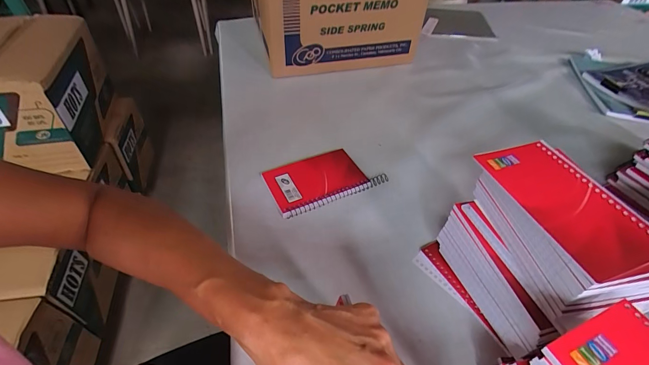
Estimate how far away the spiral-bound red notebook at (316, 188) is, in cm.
45.5
